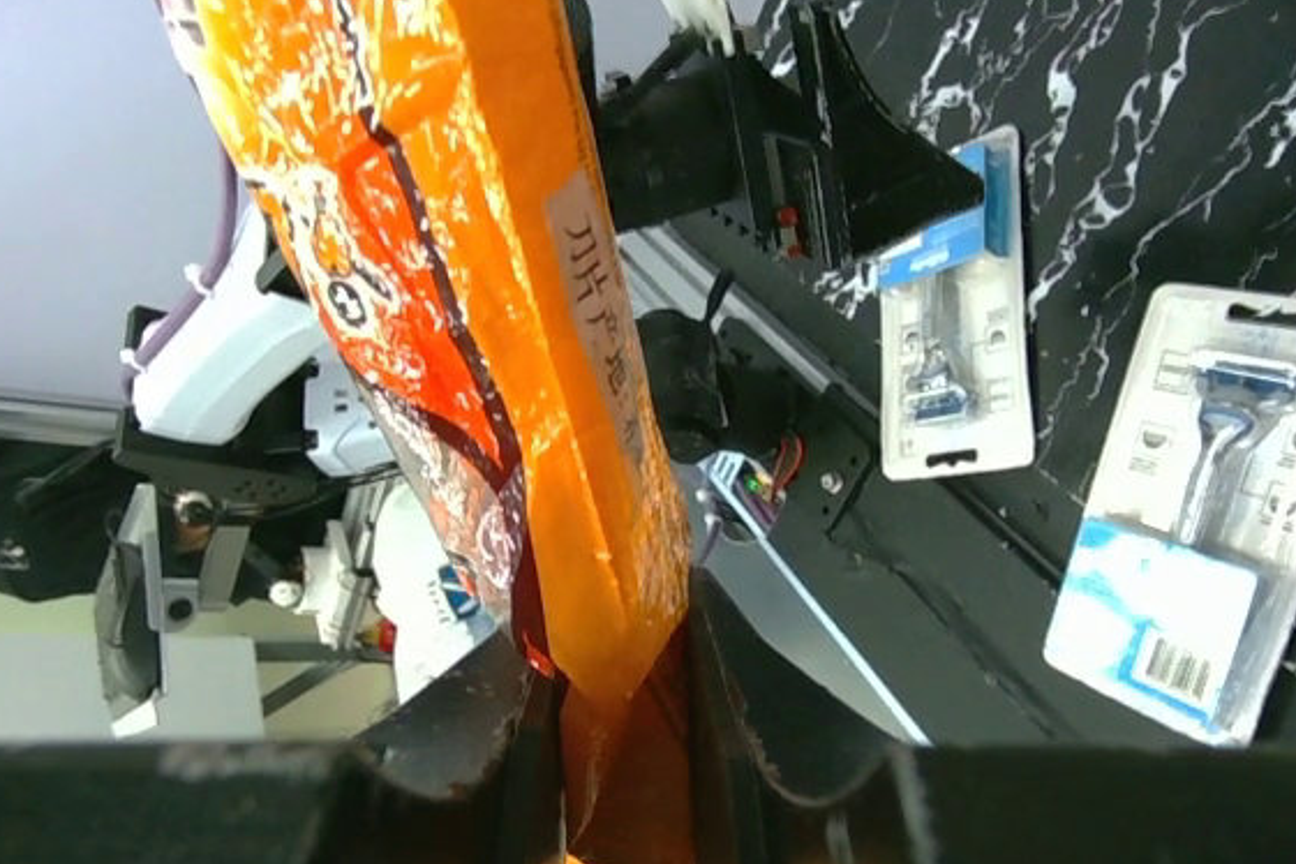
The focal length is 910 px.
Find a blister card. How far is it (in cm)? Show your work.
Position in the image: (1237, 435)
Edge pixels: (1150, 715), (1279, 298)
Span in pixels = sqrt((1279 - 1150)^2 + (715 - 298)^2) = 436 px
True span ≈ 19.5 cm
Depth = focal length * true span / span in pixels = 910 * 19.5 / 436 = 40.7 cm
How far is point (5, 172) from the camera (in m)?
0.647
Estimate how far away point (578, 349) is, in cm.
7.3
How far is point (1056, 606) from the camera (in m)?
0.443
